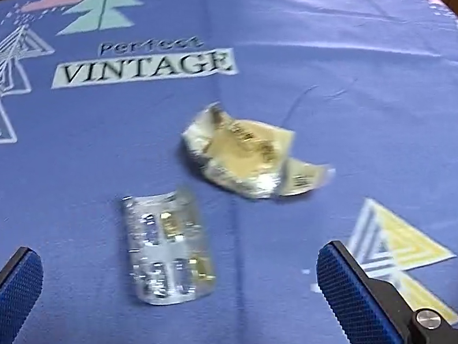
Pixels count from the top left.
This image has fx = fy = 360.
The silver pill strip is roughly 4.7 centimetres across.
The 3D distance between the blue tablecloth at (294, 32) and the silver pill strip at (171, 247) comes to 26.3 centimetres.
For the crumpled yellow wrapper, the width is 5.0 centimetres.
